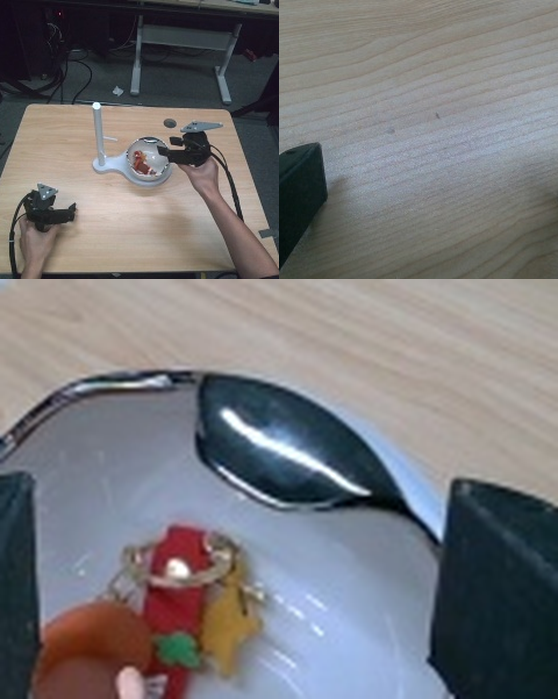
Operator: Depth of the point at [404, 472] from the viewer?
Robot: roughly 17.5 cm
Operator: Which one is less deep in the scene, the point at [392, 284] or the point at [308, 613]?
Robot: the point at [308, 613]
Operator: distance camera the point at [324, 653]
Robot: roughly 24.2 cm
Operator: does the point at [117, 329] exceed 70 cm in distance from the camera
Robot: nope
